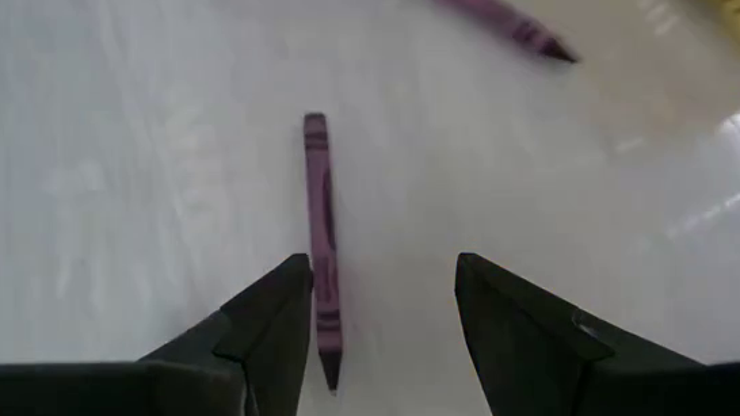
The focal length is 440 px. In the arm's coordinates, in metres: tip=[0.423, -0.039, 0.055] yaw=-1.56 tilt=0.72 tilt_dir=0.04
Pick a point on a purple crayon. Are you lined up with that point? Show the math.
Purple crayon: at (317, 222)
Going straight down, the gripper lands at: (379, 296)
Gap right in the picture ≈ -0.020 m
Gap up in the picture ≈ 0.023 m
Picture right, in the arm's axes = (cos(yaw), sin(yaw)) = (cos(-1.56), sin(-1.56)) = (0.011, -1.000)
Picture up, in the arm's axes = (-sin(yaw), cos(yaw)) = (1.000, 0.011)
Move = gap right × picture right + gap up × picture up = -0.020 × (0.011, -1.000) + 0.023 × (1.000, 0.011) = (0.023, 0.020) m
Target = tip + move = (0.423, -0.039) + (0.023, 0.020) = (0.446, -0.019) m
Length of the move = √(0.023² + 0.020²) = 0.030 m
Lined up (within 0.02 m)? 0.030 ≥ 0.02, so no
